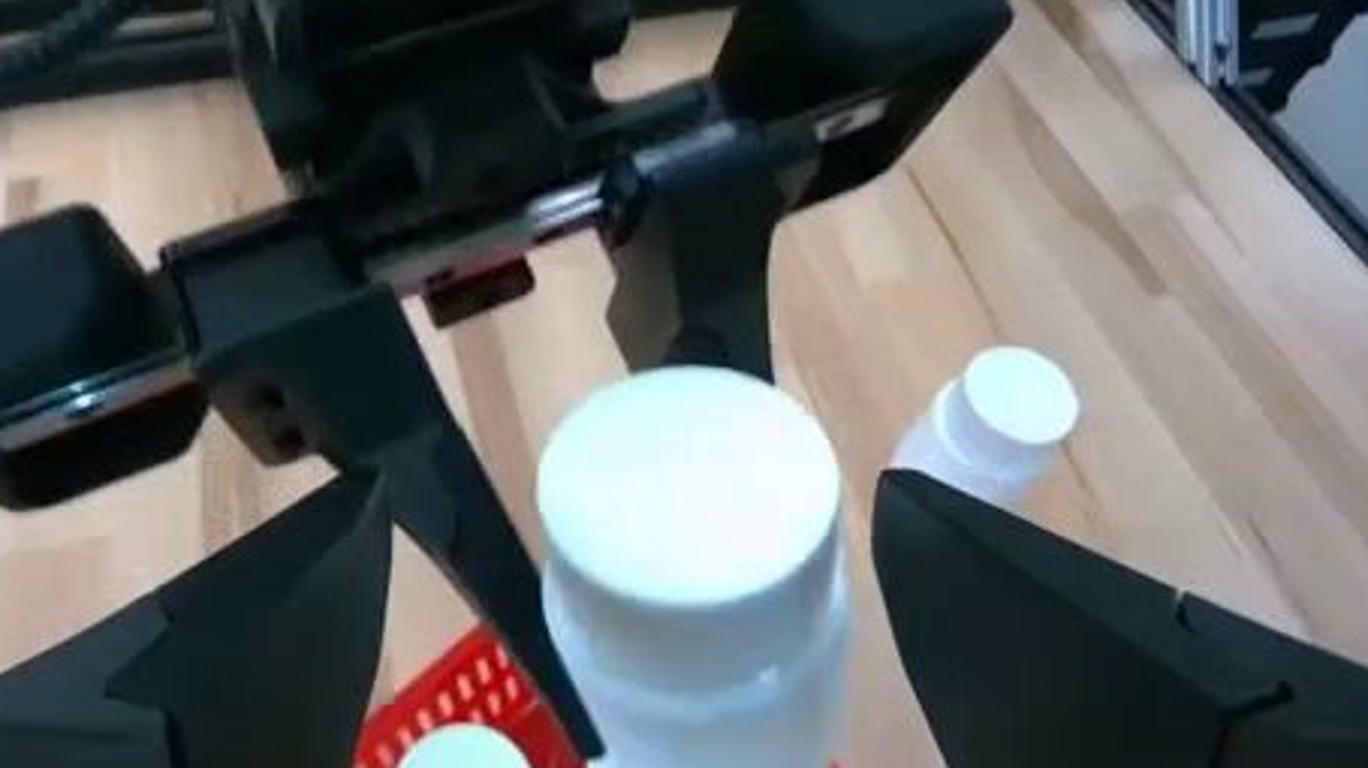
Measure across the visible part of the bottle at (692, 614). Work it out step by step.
Physical size ~ 3.7 cm
Edge pixels: (547, 622), (848, 606)
Apparent size = sqrt((848 - 547)**2 + (622 - 606)**2) = 301 px
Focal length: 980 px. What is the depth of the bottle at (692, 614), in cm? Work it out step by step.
Depth = focal length * physical size / apparent size = 980 * 3.7 / 301 = 12.0 cm
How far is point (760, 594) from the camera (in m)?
0.10
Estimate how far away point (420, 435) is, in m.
0.14
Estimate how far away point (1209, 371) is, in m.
0.40
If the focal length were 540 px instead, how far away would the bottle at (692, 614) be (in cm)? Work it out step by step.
Depth = focal length * physical size / apparent size = 540 * 3.7 / 301 = 6.6 cm
